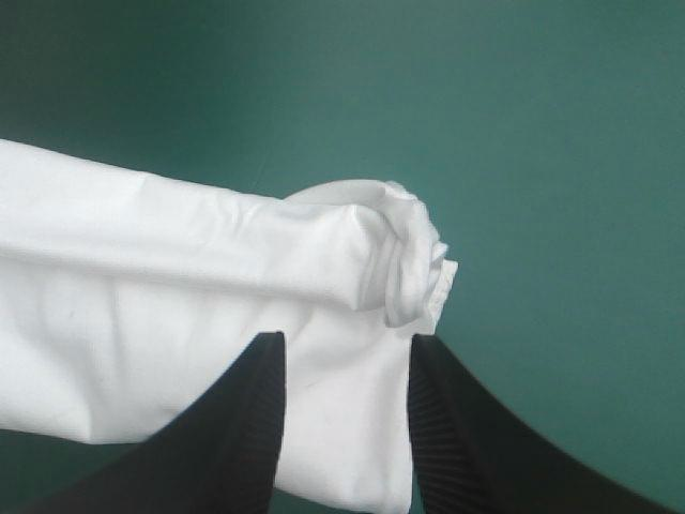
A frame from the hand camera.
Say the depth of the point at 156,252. 9.7 inches.
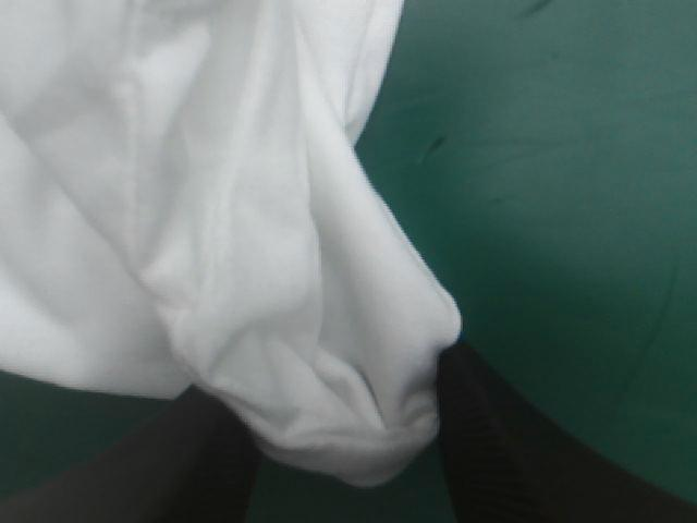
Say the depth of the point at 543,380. 4.8 inches.
